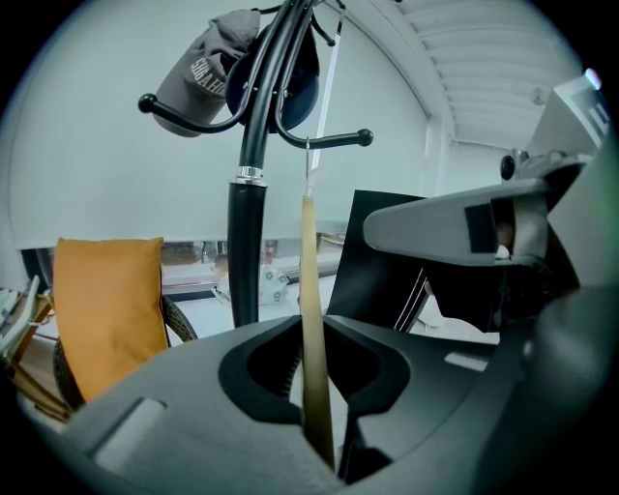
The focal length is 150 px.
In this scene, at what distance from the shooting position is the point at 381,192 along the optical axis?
1.725ft

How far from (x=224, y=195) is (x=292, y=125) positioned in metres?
0.467

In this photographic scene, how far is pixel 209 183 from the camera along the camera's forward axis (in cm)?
47.5

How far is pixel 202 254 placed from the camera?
2.774 feet

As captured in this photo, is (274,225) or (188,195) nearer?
(188,195)

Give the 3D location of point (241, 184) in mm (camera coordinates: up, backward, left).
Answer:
(76, -161, 83)

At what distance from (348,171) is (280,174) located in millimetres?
467

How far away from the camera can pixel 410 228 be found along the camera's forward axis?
0.230ft

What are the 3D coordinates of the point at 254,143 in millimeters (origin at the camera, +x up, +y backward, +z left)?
(128, -154, 68)

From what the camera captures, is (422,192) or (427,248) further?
(422,192)

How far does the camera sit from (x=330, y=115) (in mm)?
648

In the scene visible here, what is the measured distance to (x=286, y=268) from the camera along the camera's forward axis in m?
1.113

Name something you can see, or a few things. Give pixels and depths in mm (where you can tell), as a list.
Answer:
- peg (338, 141): 149 mm
- hanger (312, 310)

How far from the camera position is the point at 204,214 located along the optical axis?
0.501m

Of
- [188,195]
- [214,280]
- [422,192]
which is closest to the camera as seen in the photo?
[188,195]

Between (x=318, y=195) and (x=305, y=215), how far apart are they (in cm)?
69.2

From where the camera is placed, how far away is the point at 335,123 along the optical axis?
682mm

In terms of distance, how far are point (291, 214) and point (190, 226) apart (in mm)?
461
